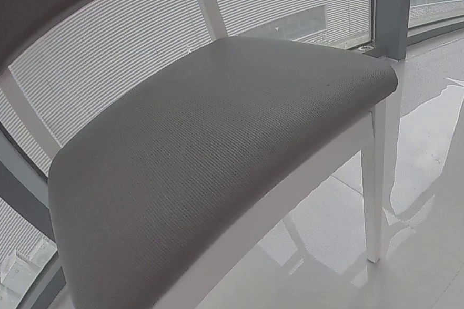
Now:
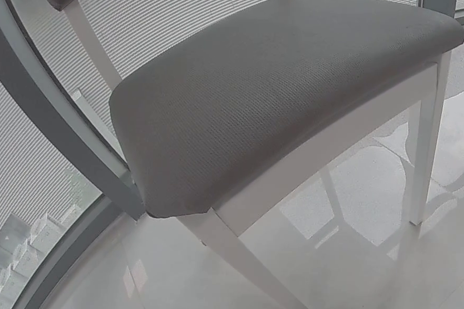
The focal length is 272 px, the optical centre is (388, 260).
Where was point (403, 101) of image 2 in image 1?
[337, 158]
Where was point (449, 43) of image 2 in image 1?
[381, 91]
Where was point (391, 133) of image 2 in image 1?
[344, 168]
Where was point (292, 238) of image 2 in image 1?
[250, 284]
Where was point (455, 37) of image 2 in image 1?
[387, 83]
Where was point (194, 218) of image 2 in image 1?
out of view
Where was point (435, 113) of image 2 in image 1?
[378, 158]
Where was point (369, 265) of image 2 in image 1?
[329, 307]
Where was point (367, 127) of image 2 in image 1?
[299, 193]
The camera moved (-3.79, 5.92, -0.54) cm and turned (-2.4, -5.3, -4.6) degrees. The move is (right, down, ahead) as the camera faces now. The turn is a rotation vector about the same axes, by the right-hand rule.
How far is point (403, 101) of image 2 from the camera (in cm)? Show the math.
Match in image 1: (337, 158)
Lens distortion: too large to triangulate
Depth by eye ≈ 29.8 cm
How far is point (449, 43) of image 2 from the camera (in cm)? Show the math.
Match in image 1: (381, 91)
Lens distortion: too large to triangulate
Depth by eye ≈ 24.9 cm
